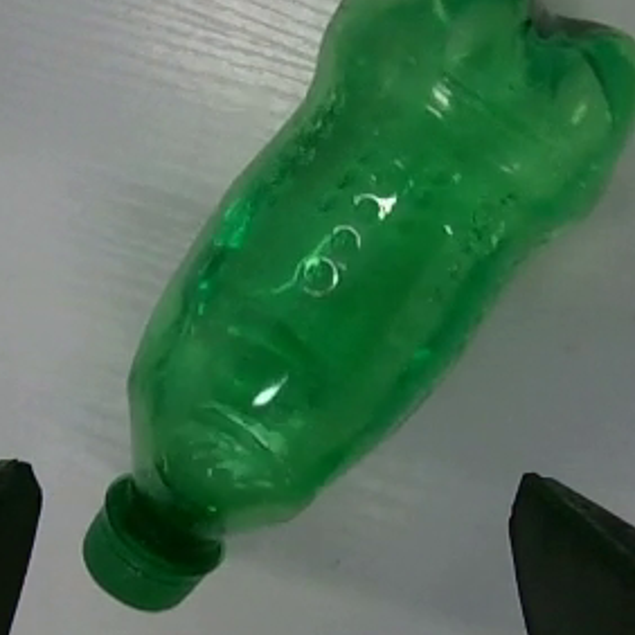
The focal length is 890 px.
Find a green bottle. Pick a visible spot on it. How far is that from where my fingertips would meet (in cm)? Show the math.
Where the fingertips would meet: at (270, 486), depth ≈ 14.9 cm
Green bottle: at (464, 120), depth ≈ 15.1 cm
Ahead = object depth − fingertip depth = 15.1 − 14.9 = 0.2 cm
Right of the fingertips ≈ 3.3 cm
Down from the fingertips ≈ -6.2 cm
Distance = √(ahead² + right² + down²) = √(0.2² + 3.3² + (-6.2)²) = 7.0 cm
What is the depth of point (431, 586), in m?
0.237
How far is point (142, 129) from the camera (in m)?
0.209
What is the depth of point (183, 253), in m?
0.217
